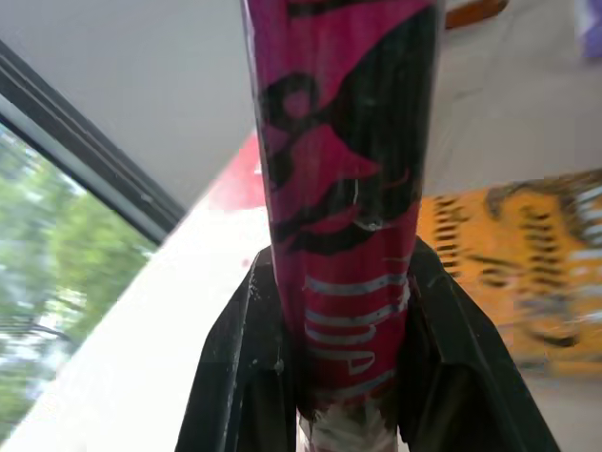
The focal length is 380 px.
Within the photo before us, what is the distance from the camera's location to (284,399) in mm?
57

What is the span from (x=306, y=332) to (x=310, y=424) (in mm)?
22

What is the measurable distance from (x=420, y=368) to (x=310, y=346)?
0.058 ft

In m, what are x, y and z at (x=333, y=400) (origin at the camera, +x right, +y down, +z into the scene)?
(0.006, 0.030, 0.064)

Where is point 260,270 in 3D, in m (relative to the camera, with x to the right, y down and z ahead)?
(-0.008, 0.008, 0.071)

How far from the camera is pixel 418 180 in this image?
0.06 m

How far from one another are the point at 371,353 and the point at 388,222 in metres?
0.02

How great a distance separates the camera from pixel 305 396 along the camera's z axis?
0.07m

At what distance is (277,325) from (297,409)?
2.1 cm

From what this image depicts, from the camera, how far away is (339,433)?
0.07 m

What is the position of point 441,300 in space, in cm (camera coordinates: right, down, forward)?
(2.4, 1.3, 6.3)

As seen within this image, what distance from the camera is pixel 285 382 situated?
0.186ft

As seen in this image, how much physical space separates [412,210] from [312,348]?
0.089 feet

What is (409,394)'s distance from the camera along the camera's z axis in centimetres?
6.4

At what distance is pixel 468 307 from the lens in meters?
0.06

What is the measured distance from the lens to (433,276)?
6.8 cm

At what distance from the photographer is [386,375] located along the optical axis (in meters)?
0.06
